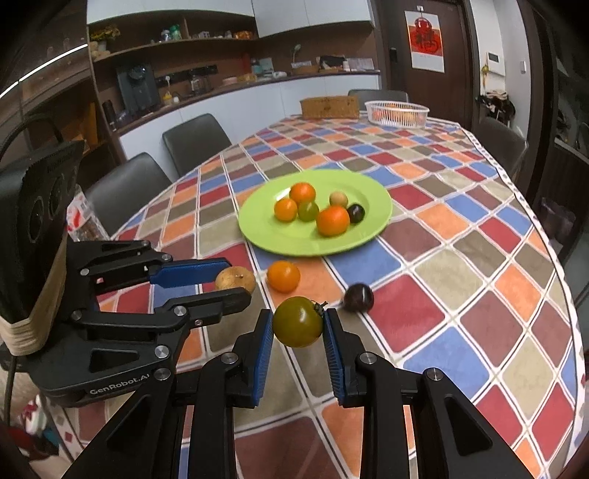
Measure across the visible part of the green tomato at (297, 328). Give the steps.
True size: about 2.8 cm
Edge pixels: (294, 348), (302, 296)
Apparent size = sqrt((302 - 294)^2 + (348 - 296)^2) = 53 px
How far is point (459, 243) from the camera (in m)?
0.24
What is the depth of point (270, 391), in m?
0.16
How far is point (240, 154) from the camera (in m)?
0.64
